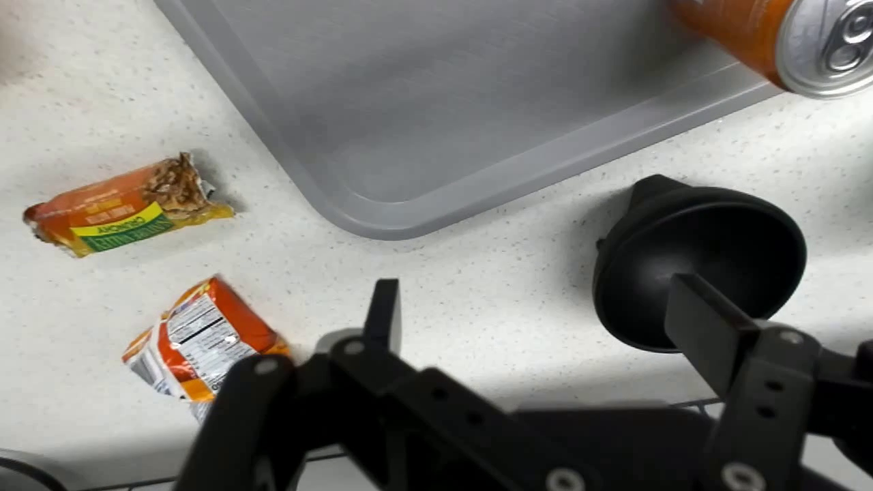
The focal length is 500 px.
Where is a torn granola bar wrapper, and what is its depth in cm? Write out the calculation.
Pixel: (122, 211)
Endpoints: (118, 175), (135, 241)
Size in pixels = √((135 − 118)² + (241 − 175)²) = 68 px
Physical size ≈ 4.3 cm
Depth = focal length × physical size ÷ size in pixels = 500 × 4.3 ÷ 68 = 31.6 cm
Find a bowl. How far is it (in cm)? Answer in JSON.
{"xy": [736, 232], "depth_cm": 31.7}
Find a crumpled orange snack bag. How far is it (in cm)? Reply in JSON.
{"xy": [209, 334], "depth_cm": 37.0}
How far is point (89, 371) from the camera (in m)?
0.440
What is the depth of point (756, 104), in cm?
29.8
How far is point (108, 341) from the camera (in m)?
0.418
